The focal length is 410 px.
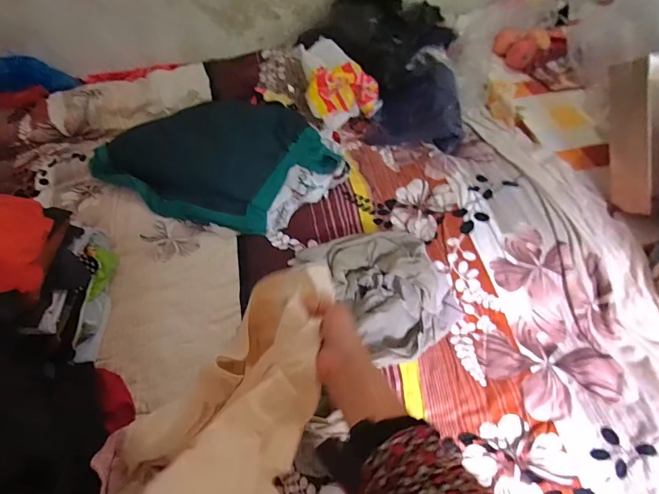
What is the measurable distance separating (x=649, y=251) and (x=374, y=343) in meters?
0.592

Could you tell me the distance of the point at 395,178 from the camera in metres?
1.086

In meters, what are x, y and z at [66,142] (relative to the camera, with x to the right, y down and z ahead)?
(-0.770, -0.304, 1.116)

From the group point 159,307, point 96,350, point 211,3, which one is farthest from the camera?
point 211,3

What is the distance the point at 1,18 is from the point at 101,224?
2.477ft

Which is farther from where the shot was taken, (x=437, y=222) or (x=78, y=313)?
(x=437, y=222)

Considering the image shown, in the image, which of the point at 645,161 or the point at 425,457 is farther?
the point at 645,161

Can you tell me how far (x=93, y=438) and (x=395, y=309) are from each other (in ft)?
1.959

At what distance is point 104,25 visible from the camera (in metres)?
1.232

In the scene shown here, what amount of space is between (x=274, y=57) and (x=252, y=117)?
380 mm

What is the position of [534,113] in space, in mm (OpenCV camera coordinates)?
(593, -391, 1284)

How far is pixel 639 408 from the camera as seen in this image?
2.674 ft

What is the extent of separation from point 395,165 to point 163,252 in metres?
0.634

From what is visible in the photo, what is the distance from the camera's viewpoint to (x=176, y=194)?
992 mm

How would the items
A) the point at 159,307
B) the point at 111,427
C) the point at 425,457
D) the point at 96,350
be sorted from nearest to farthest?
1. the point at 425,457
2. the point at 111,427
3. the point at 96,350
4. the point at 159,307

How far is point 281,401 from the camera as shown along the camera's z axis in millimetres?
434

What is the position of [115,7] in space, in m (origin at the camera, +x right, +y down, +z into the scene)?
(-0.671, -0.747, 1.212)

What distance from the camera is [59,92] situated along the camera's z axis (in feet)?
3.695

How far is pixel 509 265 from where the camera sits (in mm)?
874

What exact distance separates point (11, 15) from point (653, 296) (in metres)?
1.770

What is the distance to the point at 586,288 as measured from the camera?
2.944 feet

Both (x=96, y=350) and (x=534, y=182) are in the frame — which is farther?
(x=534, y=182)

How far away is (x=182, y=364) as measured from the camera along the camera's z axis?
0.804 m
